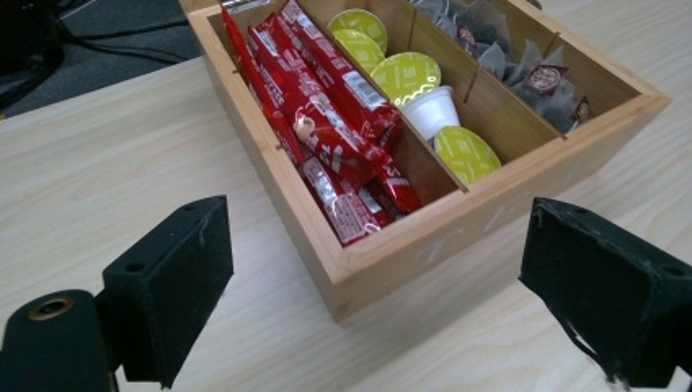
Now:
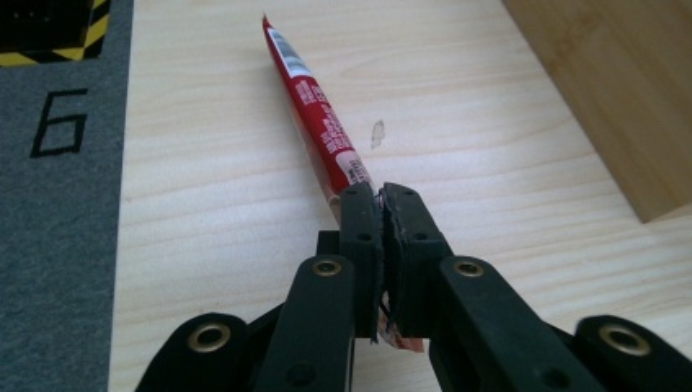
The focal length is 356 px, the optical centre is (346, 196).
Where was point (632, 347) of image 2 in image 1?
on the gripper
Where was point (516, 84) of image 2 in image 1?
[253, 228]
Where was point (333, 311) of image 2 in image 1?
on the gripper
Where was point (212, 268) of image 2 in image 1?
out of view
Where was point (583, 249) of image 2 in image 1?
[292, 357]
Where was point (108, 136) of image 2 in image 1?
hidden
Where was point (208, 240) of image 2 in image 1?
out of view
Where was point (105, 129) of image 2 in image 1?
hidden
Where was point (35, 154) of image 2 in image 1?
out of view
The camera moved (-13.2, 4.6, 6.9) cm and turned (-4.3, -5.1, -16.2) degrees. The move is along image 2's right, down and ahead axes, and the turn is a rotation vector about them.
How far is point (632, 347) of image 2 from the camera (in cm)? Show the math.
Match in image 1: it moves with the camera, so can't triangulate
Depth by eye ≈ 5.5 cm
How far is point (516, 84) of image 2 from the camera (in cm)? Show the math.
Match in image 1: (253, 228)
Lens distortion: small
Corrected for the turn = (253, 228) rotated by (4.3, 5.1, 16.2) degrees = (284, 179)
Disparity in x = 284 − 516 = -232 px
Pixels from centre = 284 − 346 = -62 px
Depth = (focal length × move right − pixels from centre × move ahead) / disparity = (356 × (-13.2) − (-62) × 6.9) / (-232) = (-4699.2 − (-427.8)) / (-232) = -4271.4 / (-232) = 18.4 cm
